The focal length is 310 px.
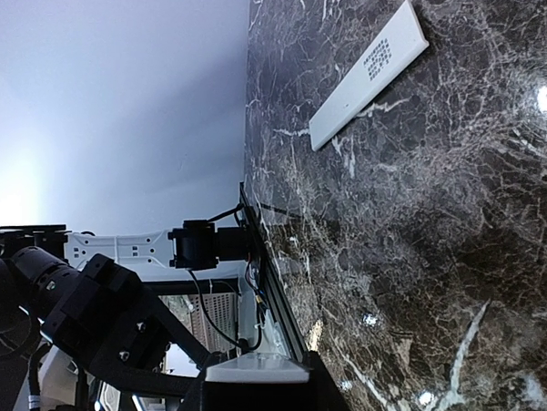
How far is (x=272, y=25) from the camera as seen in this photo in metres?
0.38

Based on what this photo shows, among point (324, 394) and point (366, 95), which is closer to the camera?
point (324, 394)

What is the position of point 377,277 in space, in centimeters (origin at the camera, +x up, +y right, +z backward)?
(-4.1, 6.0, -17.0)

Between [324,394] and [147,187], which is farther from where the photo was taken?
[147,187]

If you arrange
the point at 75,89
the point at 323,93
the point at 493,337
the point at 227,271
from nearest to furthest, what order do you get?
the point at 493,337
the point at 323,93
the point at 75,89
the point at 227,271

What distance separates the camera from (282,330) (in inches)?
15.41

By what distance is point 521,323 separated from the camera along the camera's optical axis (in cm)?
7.5

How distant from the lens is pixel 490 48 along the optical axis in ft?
0.27

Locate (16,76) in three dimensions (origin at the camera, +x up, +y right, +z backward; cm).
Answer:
(30.8, -60.3, -51.7)

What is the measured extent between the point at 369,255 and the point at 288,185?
180 millimetres

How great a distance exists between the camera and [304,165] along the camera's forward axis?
0.29m

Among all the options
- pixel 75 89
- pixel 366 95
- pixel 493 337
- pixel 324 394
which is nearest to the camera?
pixel 324 394

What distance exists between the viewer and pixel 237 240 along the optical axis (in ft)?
1.81

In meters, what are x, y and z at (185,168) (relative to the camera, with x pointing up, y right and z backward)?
(0.087, -0.205, -0.703)

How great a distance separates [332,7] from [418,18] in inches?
4.23

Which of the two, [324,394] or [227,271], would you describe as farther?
[227,271]

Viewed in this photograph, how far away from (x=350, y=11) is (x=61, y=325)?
0.26m

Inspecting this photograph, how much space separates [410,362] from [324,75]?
0.21 metres

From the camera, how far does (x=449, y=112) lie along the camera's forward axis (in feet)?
0.36

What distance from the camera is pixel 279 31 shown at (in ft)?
1.14

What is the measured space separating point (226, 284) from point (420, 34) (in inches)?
31.88

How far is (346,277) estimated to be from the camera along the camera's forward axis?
0.21m

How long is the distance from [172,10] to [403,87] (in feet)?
2.04
